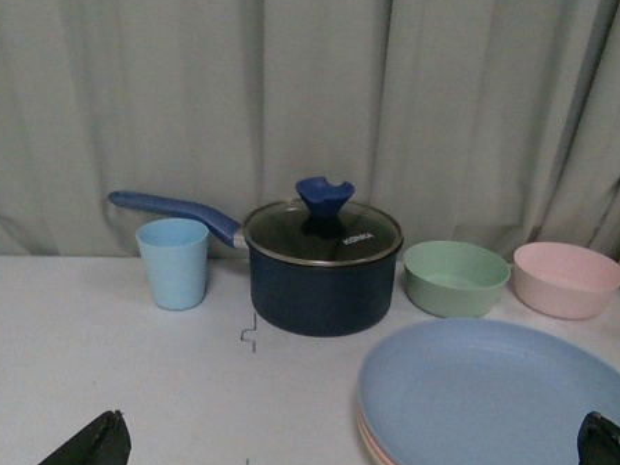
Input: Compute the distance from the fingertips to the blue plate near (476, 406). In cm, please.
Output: Around 40.6 centimeters, I'd say.
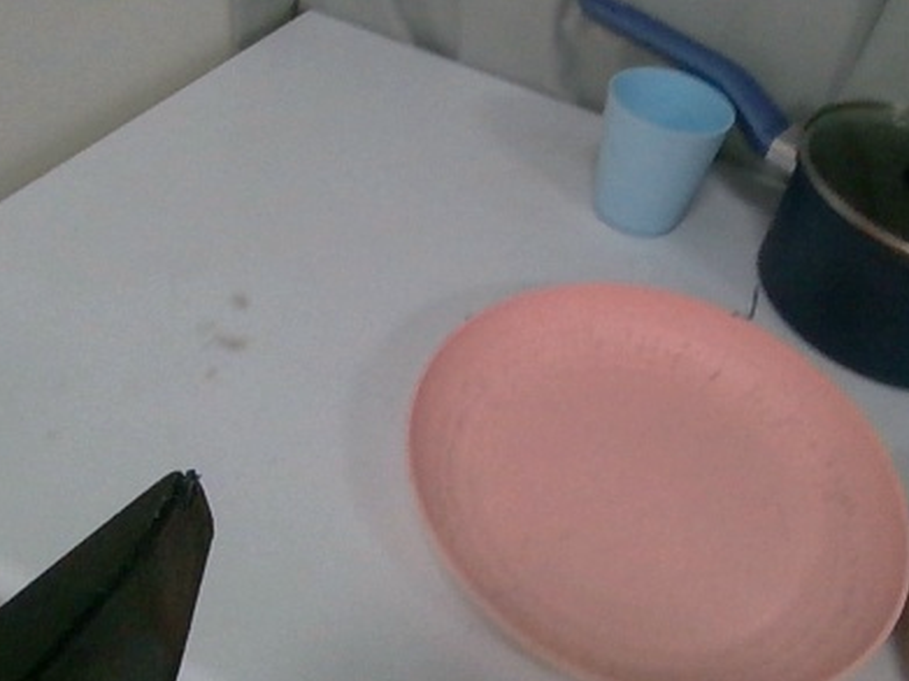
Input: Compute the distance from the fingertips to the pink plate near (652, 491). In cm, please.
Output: Around 33.9 centimeters, I'd say.
